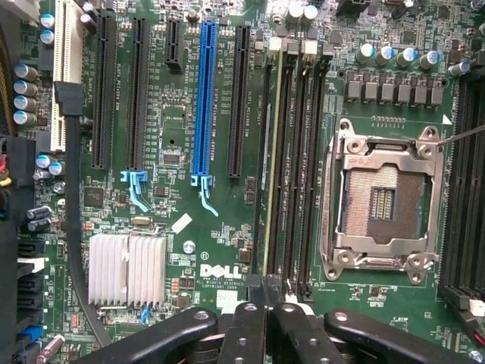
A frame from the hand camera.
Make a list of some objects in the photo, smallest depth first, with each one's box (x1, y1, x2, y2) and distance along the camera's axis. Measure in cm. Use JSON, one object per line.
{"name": "white expansion slot", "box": [51, 0, 84, 152], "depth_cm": 16.7}
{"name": "silver cylindrical capacitor", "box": [39, 14, 55, 30], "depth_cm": 17.3}
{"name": "silver cylindrical capacitor", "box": [39, 30, 55, 47], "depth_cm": 17.3}
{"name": "silver cylindrical capacitor", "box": [14, 64, 38, 82], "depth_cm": 17.4}
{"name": "blue expansion slot", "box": [190, 21, 218, 216], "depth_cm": 17.5}
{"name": "silver cylindrical capacitor", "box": [14, 80, 38, 97], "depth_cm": 17.5}
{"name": "silver cylindrical capacitor", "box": [14, 96, 37, 112], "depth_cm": 17.6}
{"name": "black expansion slot", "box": [92, 14, 117, 170], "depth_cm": 17.6}
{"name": "silver cylindrical capacitor", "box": [13, 111, 37, 127], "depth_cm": 17.6}
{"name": "silver cylindrical capacitor", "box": [286, 3, 304, 24], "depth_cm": 17.7}
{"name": "silver cylindrical capacitor", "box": [301, 5, 318, 26], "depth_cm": 17.7}
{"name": "black expansion slot", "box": [126, 18, 150, 171], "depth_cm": 17.8}
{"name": "silver cylindrical capacitor", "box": [48, 162, 65, 176], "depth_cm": 17.8}
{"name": "silver cylindrical capacitor", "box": [355, 43, 374, 64], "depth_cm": 18.0}
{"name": "silver cylindrical capacitor", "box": [374, 46, 394, 65], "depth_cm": 18.0}
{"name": "silver cylindrical capacitor", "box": [396, 48, 417, 67], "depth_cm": 18.0}
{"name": "silver cylindrical capacitor", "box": [419, 50, 439, 69], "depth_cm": 18.1}
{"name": "silver cylindrical capacitor", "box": [26, 206, 52, 220], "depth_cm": 18.2}
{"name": "black expansion slot", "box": [227, 26, 251, 178], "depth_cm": 18.3}
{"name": "silver cylindrical capacitor", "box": [448, 61, 470, 77], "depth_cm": 18.4}

